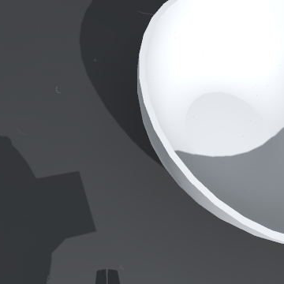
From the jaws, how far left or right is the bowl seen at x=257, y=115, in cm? 9.8 centimetres to the right
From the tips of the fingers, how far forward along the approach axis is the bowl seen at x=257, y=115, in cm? 9.9 centimetres
